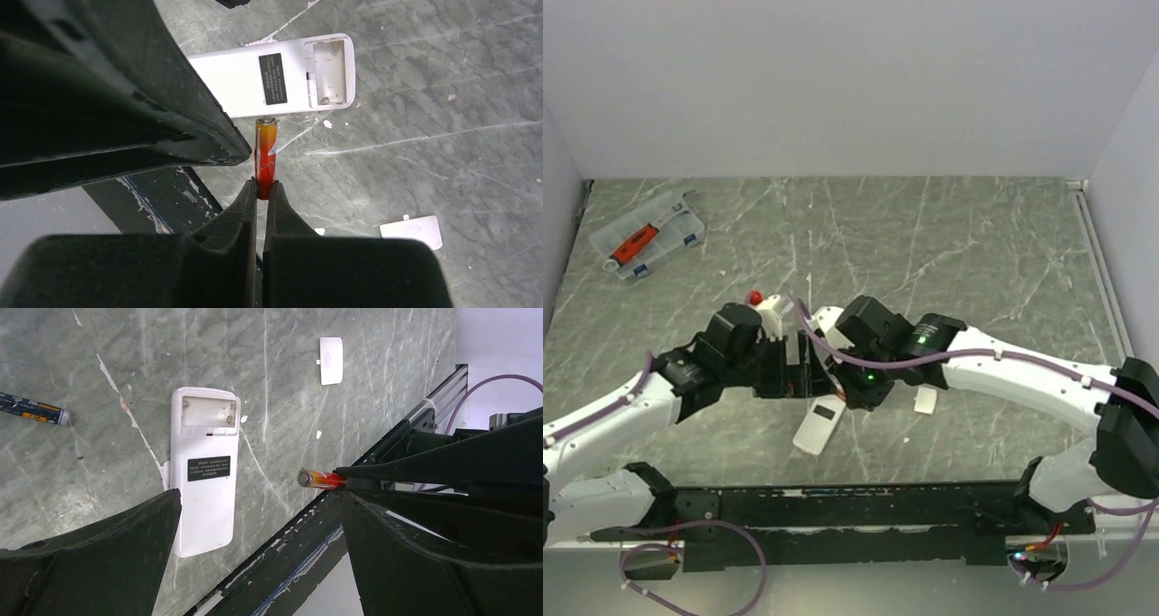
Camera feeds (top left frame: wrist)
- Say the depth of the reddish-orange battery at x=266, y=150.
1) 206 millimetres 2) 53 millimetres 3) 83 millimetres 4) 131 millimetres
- 4)
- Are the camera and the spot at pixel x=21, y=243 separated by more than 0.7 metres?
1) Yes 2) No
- 2)
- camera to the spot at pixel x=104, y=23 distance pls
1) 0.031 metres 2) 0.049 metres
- 1)
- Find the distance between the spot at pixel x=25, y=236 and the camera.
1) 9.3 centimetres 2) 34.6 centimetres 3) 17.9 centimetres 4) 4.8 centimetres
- 2)
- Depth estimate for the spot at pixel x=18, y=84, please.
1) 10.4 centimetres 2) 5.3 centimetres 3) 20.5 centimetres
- 2)
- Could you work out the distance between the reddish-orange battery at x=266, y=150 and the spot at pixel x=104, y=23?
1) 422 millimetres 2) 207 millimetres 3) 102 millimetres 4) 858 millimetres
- 3)
